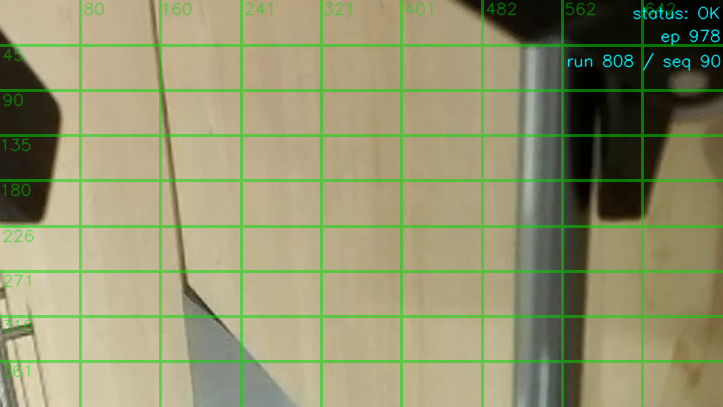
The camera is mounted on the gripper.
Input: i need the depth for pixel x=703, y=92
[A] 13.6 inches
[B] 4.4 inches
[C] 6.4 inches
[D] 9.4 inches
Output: [B] 4.4 inches
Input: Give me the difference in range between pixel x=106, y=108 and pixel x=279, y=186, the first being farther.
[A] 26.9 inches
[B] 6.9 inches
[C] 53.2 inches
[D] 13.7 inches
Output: [B] 6.9 inches
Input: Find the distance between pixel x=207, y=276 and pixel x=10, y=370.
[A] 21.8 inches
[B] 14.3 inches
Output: [A] 21.8 inches
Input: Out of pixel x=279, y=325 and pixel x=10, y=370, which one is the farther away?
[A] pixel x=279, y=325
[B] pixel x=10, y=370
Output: [B] pixel x=10, y=370
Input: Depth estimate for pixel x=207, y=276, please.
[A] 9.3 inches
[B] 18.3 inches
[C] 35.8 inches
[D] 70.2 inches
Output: [B] 18.3 inches
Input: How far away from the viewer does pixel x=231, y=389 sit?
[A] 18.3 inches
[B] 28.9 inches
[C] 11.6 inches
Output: [A] 18.3 inches
